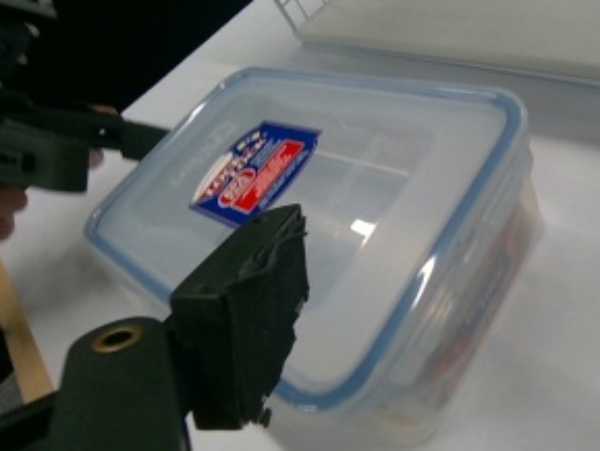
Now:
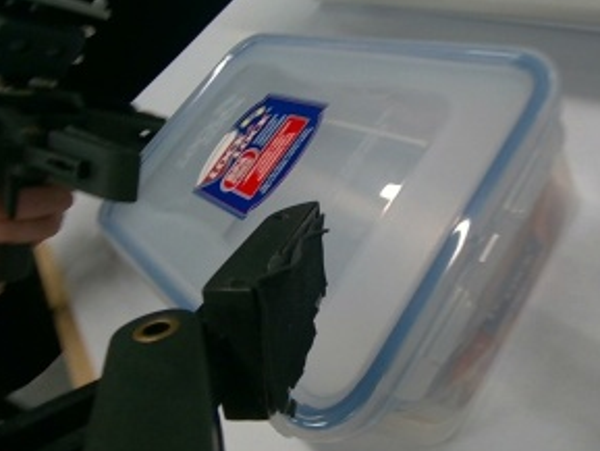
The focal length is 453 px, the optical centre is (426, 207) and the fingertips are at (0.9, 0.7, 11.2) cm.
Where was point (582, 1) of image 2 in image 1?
[545, 53]
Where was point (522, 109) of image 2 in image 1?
[496, 139]
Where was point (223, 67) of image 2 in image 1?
[215, 97]
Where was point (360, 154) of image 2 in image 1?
[349, 180]
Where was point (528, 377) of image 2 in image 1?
[501, 379]
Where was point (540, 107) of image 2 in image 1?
[512, 137]
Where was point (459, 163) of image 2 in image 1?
[441, 185]
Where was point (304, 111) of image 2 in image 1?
[299, 136]
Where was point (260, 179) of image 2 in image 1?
[258, 195]
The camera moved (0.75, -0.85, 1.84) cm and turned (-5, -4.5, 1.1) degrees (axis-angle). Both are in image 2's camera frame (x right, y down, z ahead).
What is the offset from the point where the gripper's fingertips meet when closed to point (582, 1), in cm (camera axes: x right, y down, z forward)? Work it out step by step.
Same point in image 1: (545, 53)
Lens distortion: small
Without the rotation = (545, 53) rotated by (5, 4.5, -1.1) degrees = (585, 0)
Parallax in x = 585 − 582 = 3 px, too small to triangulate
Estimated depth ≈ 22.1 cm
Right of the camera = (x − centre x) × depth ÷ focal length = (582 − 426) × 22.1 ÷ 453 = 7.6 cm
Down from the camera = (y − centre y) × depth ÷ focal length = (1 − 207) × 22.1 ÷ 453 = -10.0 cm
Offset = (right, down, depth) − fingertips = (7.6, -10.0, 22.1) − (0.9, 0.7, 11.2) = (6.7, -10.7, 10.9) cm
Between the fingers? no
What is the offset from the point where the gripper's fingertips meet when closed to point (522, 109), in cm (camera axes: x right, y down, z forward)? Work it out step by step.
Same point in image 1: (496, 139)
Lens distortion: small
Without the rotation = (496, 139) rotated by (5, 4.5, -1.1) degrees = (533, 95)
Parallax in y = 95 − 109 = -14 px
Pixels from centre = 95 − 207 = -112 px
Depth = (focal length × move down − pixels from centre × move ahead) ÷ parallax = (453 × (-0.85) − (-112) × 1.84) ÷ (-14) = (-385.05 − (-206.08)) ÷ (-14) = -178.97 ÷ (-14) = 12.8 cm
Right of the camera = (x − centre x) × depth ÷ focal length = (522 − 426) × 12.8 ÷ 453 = 2.7 cm
Down from the camera = (y − centre y) × depth ÷ focal length = (109 − 207) × 12.8 ÷ 453 = -2.8 cm
Offset = (right, down, depth) − fingertips = (2.7, -2.8, 12.8) − (0.9, 0.7, 11.2) = (1.8, -3.5, 1.6) cm
Between the fingers? no
